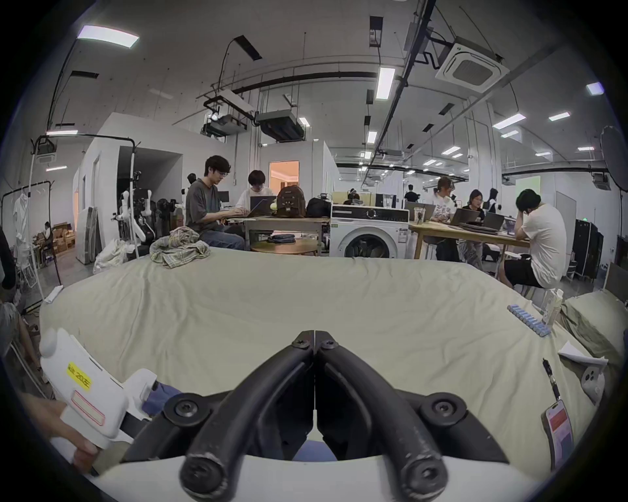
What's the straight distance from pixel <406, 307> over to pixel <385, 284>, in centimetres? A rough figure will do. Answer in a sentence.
The distance separating pixel <406, 307> and pixel <385, 284> is roughly 16 cm.
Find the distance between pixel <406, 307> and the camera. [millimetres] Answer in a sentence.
Pixel <406, 307> lies at roughly 474 mm from the camera.
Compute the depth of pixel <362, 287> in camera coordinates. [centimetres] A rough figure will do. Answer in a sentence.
Relative to the camera, pixel <362, 287> sits at a depth of 61 cm.
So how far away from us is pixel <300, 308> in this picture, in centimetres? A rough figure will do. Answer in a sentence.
From where the picture was taken, pixel <300, 308> is about 48 cm away.
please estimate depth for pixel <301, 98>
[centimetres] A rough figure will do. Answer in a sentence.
The distance between the lens and pixel <301, 98> is 509 cm.
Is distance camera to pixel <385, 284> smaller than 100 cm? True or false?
True.
